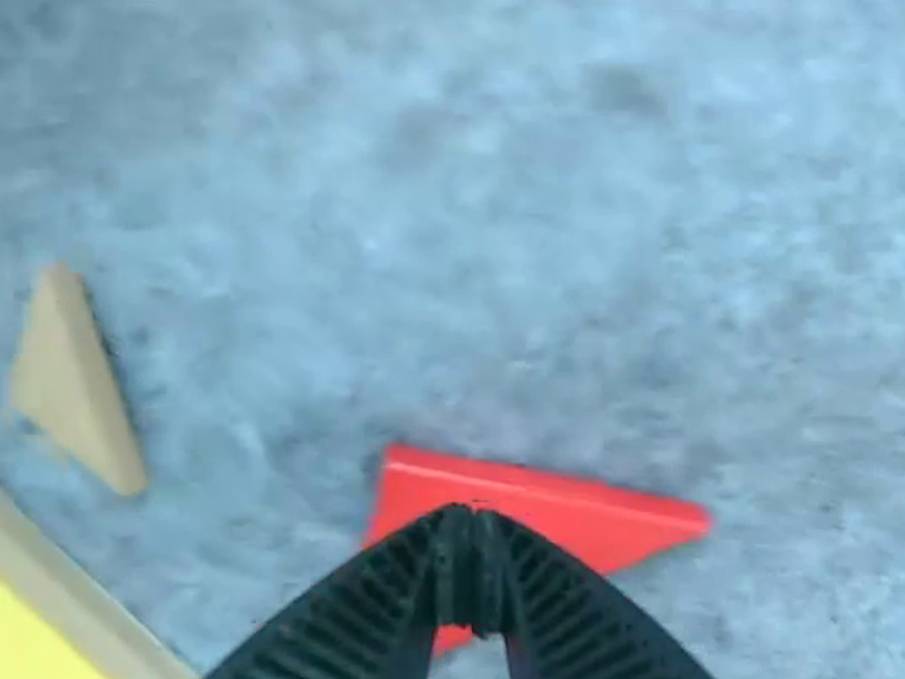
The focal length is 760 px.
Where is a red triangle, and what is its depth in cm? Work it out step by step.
Position in the image: (550, 504)
Opposite edges: (379, 494), (705, 533)
Apparent size = sqrt((705 - 379)**2 + (533 - 494)**2) = 328 px
Actual size ~ 6.8 cm
Distance from the camera = focal length * actual size / apparent size = 760 * 6.8 / 328 = 15.8 cm
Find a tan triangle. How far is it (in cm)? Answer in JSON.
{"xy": [69, 383], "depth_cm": 16.2}
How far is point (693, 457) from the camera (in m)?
0.159
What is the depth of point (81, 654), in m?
0.180
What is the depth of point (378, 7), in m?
0.145
